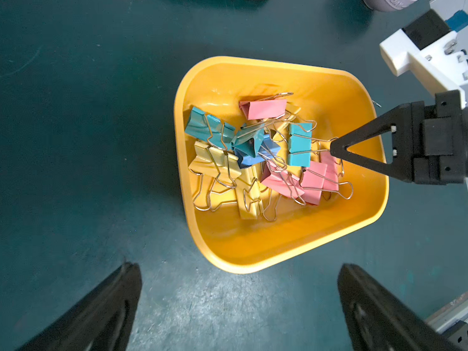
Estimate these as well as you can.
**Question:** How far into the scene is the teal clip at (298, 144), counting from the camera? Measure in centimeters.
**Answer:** About 25.7 centimeters

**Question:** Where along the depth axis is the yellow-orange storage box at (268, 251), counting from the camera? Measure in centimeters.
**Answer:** About 17.9 centimeters

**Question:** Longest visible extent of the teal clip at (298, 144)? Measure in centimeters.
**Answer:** About 5.0 centimeters

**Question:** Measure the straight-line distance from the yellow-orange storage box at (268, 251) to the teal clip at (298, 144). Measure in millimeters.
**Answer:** About 128 millimeters

